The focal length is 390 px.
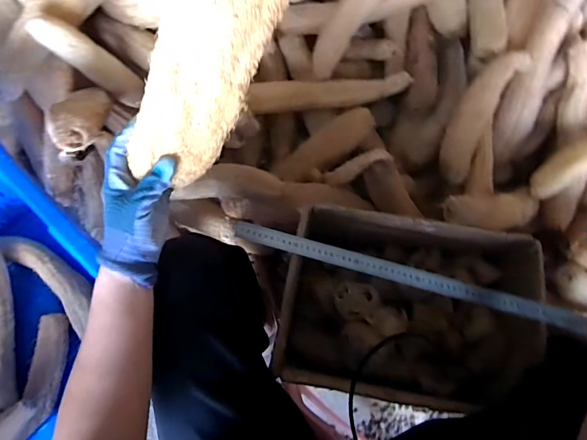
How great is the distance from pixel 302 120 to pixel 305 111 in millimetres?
36

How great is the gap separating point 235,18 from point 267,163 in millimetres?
680

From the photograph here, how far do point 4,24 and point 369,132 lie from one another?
0.798m

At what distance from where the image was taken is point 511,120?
0.862 meters

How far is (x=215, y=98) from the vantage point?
383 mm

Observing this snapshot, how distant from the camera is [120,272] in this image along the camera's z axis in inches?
15.74

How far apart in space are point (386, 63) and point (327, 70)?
202 millimetres

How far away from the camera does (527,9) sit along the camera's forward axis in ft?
2.798

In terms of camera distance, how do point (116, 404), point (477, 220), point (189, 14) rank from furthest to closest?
1. point (477, 220)
2. point (116, 404)
3. point (189, 14)

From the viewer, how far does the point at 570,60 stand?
0.837 m

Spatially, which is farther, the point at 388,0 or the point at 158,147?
the point at 388,0

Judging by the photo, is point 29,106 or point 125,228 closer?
point 125,228

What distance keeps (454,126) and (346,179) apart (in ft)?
0.832

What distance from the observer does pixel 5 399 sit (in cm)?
79.5

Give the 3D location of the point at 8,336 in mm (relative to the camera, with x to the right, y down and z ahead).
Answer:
(-600, 245, 828)

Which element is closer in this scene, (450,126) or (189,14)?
(189,14)

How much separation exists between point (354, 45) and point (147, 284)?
78.8 centimetres

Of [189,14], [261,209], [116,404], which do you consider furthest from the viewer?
[261,209]

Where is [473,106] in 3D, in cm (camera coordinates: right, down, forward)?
(36.5, -23.1, 79.8)

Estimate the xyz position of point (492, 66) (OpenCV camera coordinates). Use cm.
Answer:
(40.2, -30.9, 79.1)

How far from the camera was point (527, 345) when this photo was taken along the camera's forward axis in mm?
614

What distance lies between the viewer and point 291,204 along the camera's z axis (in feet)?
2.462

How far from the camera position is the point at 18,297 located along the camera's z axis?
34.91 inches
